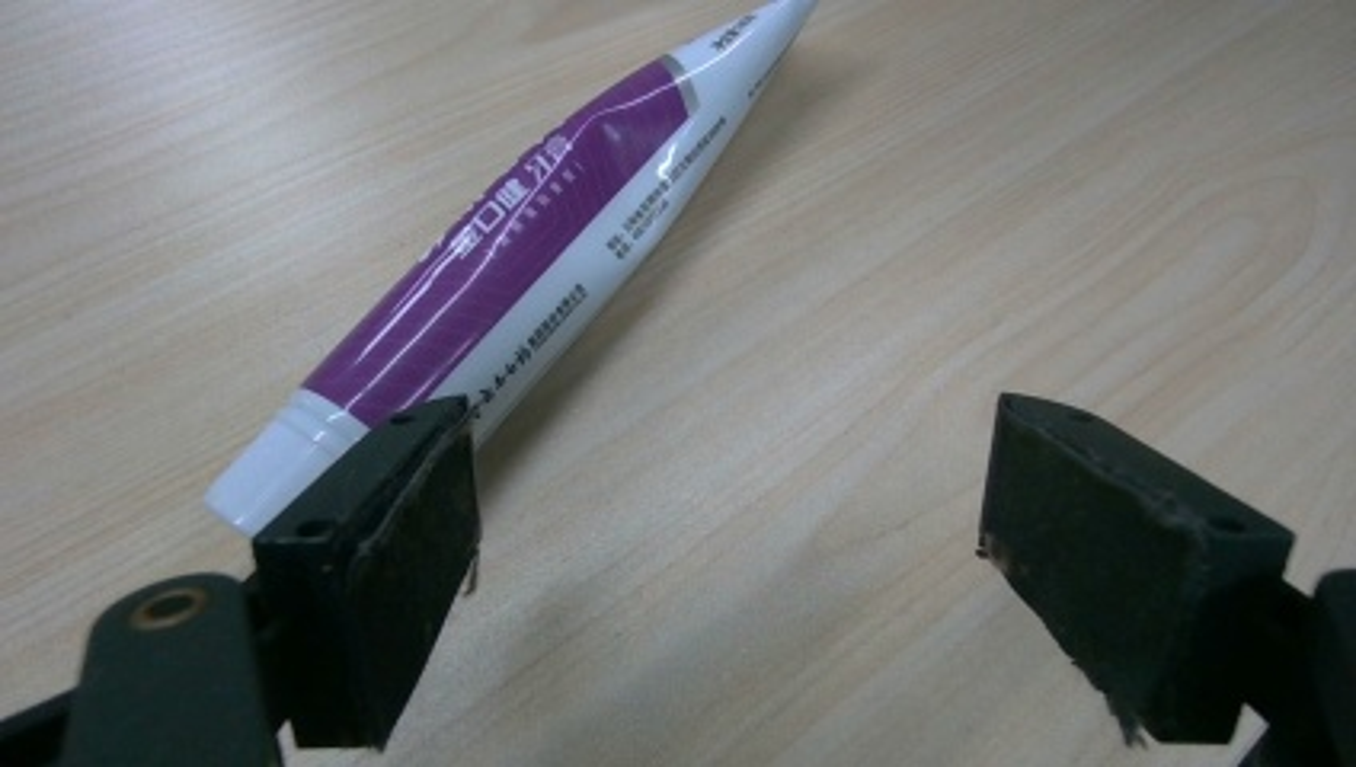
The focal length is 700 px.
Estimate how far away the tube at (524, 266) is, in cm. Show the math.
True size ≈ 3.0 cm
Edge pixels: (468, 213), (584, 323)
Size in the image = √((584 - 468)² + (323 - 213)²) = 160 px
Depth = focal length × true size / size in the image = 700 × 3.0 / 160 = 13.1 cm
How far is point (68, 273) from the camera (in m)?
0.16
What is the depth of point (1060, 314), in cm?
16.0
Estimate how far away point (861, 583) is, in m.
0.13
